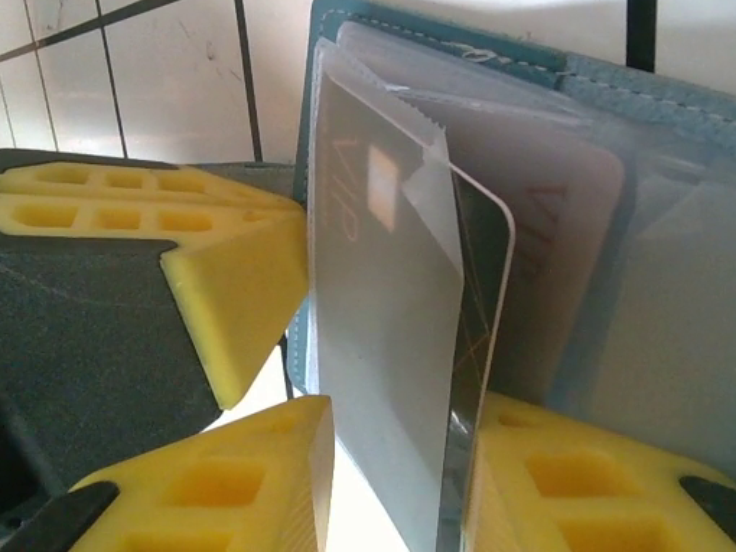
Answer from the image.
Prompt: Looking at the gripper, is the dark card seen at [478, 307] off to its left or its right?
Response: right

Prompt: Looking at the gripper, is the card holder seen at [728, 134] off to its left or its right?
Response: right

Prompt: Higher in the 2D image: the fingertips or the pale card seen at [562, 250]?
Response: the pale card seen at [562, 250]

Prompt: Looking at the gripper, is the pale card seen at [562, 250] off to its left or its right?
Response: right

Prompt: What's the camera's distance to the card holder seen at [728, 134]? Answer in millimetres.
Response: 66 millimetres

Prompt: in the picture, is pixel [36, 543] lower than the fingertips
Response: yes

